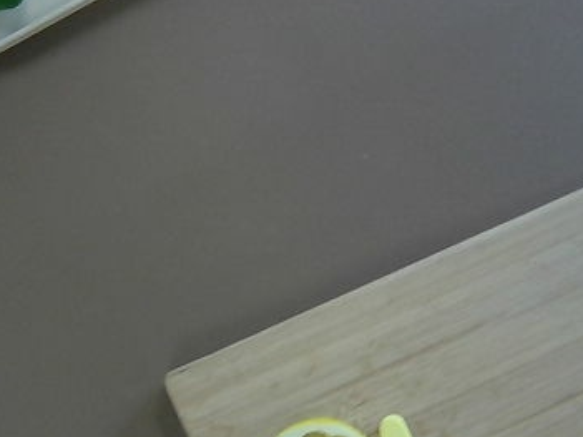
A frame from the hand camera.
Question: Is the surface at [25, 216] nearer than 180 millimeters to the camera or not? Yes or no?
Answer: No.

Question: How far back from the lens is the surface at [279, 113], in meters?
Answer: 0.394 meters.

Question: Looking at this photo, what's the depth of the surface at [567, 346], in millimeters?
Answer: 370 millimeters.

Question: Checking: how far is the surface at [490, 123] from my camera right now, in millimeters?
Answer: 406 millimeters.

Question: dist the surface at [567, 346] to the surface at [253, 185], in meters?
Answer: 0.167 meters.

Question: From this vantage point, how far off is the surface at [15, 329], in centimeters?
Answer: 35.5 centimeters.

